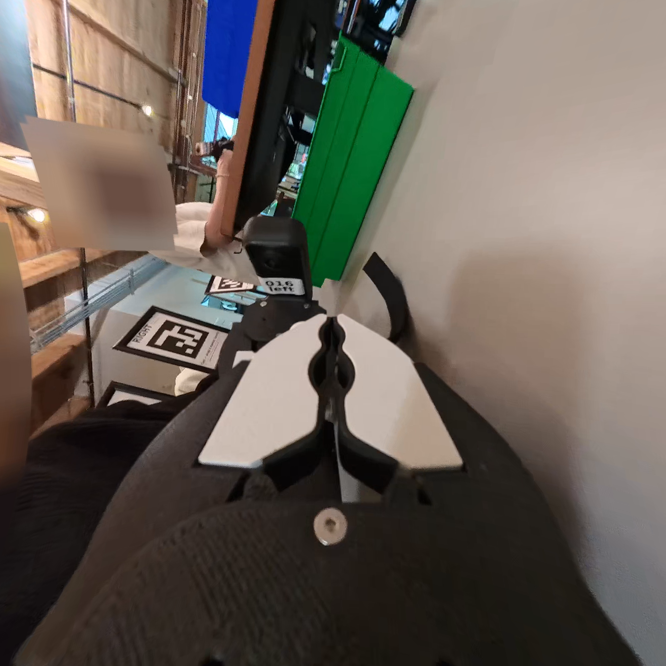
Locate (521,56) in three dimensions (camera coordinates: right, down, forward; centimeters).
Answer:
(11.0, -16.1, 16.3)

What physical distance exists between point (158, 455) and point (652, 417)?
0.125m

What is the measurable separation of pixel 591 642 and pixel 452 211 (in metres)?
0.202

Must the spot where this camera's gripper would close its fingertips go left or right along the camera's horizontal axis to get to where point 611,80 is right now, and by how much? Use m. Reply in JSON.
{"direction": "right", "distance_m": 0.107}

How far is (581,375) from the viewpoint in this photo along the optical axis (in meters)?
0.091

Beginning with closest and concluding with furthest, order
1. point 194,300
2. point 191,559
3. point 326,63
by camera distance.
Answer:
1. point 191,559
2. point 326,63
3. point 194,300

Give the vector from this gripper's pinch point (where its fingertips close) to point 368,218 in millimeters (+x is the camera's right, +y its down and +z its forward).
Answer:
(51, -157, 255)

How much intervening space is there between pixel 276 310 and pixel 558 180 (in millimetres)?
203

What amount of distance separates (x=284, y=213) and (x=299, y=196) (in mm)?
1961

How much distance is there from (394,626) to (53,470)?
394 millimetres

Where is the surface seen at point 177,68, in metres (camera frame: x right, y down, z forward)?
(-2.552, -4.349, 4.594)

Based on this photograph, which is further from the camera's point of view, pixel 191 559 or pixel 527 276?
pixel 527 276

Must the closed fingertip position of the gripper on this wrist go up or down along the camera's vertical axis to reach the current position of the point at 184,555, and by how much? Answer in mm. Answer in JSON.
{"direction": "down", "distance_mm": 44}

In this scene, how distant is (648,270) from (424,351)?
0.357 ft

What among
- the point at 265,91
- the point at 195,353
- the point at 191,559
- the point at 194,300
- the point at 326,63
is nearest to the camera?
the point at 191,559

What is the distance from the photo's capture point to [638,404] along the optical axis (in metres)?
0.076

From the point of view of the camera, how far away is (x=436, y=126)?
0.255m

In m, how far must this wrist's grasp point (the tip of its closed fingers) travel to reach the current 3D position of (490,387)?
0.080

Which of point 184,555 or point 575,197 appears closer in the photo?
point 184,555

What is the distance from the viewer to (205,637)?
3.9cm

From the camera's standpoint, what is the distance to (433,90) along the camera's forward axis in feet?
0.929

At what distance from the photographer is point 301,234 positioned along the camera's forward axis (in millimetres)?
194

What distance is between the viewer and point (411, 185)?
27.3 centimetres

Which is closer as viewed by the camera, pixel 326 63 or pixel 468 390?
pixel 468 390

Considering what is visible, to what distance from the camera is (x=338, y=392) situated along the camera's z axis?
0.244 meters

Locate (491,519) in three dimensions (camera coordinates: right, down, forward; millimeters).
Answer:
(32, 37, 56)

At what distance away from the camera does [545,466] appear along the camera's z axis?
9.4cm
